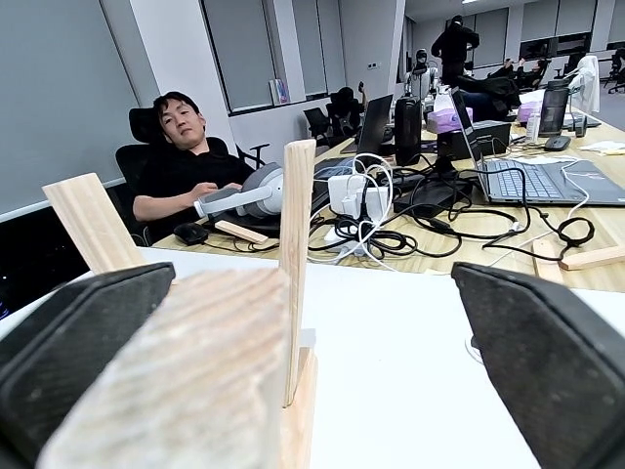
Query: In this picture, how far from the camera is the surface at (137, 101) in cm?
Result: 154.9 centimeters.
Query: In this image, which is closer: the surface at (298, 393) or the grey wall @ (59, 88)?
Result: The surface at (298, 393).
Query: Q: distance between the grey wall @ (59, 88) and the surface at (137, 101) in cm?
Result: 34.2 centimeters.
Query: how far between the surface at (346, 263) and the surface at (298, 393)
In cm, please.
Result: 28.2 centimeters.
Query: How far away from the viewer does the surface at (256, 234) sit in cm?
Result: 65.8 centimeters.
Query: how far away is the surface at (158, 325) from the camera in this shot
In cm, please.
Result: 7.2 centimeters.
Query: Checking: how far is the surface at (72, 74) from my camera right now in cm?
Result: 130.6 centimeters.
